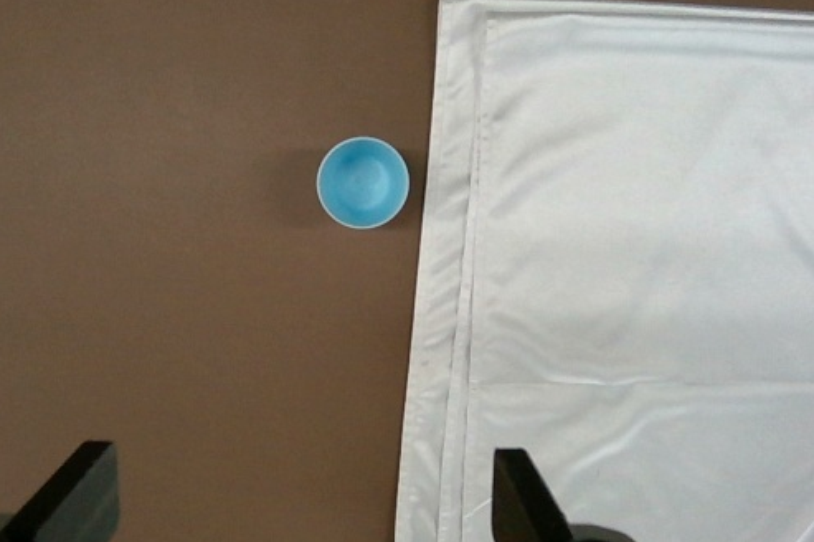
Judging by the image, how wide do you think the blue cup at (362, 179) is, in cm? Reply in plain English. The estimated width of the blue cup at (362, 179) is 8.2 cm.
Work out how far the blue cup at (362, 179) is from the camera's viewpoint. (in cm) Reply in plain English. From the look of it, the blue cup at (362, 179) is 59.4 cm from the camera.
How distant is the blue cup at (362, 179) from the white cloth at (644, 290), in cm? Reply in plain English. distance from the white cloth at (644, 290) to the blue cup at (362, 179) is roughly 29.5 cm
